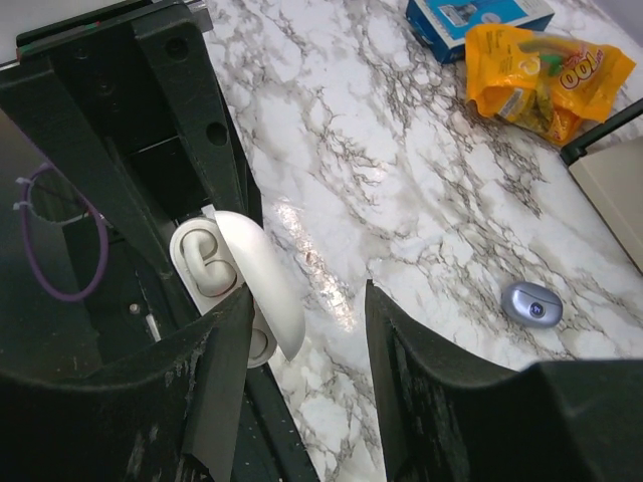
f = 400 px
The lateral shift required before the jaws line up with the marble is 105 mm to the right.
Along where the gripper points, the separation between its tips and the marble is 294 mm.
